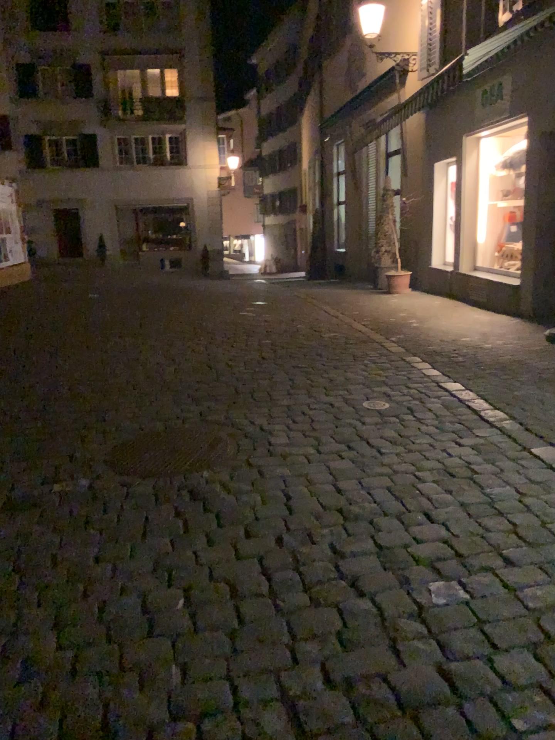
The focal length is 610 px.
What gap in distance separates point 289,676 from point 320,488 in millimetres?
1260

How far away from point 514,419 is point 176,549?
237 cm

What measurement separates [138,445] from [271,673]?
1980 mm

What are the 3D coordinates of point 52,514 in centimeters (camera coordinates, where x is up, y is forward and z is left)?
(-71, 284, 104)

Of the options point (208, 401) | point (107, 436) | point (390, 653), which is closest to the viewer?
point (390, 653)

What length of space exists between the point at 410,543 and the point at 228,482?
1015 millimetres

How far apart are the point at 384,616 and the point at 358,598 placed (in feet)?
0.41

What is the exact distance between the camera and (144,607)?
2.19 metres

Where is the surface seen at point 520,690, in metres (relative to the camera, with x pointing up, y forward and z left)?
(-0.94, 1.75, -0.70)

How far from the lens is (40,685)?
6.02 ft

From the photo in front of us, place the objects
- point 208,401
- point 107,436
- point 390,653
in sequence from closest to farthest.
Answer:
point 390,653 → point 107,436 → point 208,401

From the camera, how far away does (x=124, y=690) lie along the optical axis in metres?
1.81

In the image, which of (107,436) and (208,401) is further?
(208,401)

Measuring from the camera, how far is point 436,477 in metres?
3.14

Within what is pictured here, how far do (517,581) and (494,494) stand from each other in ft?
2.36

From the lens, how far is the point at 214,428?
3895mm

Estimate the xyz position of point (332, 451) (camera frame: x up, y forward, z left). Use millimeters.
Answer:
(-513, 3523, -324)

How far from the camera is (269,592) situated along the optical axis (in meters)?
2.26

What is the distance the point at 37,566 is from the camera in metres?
2.44

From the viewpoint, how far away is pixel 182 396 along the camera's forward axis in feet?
14.9

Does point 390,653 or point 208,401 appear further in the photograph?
point 208,401

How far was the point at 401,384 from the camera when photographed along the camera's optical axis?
4750 mm
